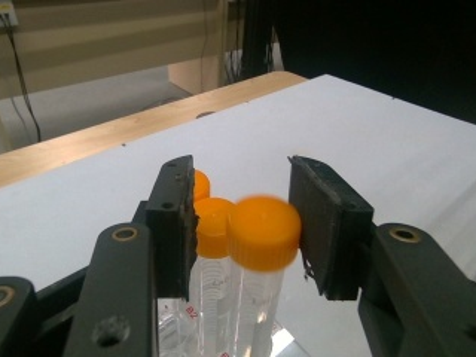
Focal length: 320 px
What's the depth to the orange cap at (264, 220) in metres? Roughly is fine. Just the number.
0.09

Verify: width of the orange cap at (264, 220) > 0.0099 meters? Return a boolean.
true

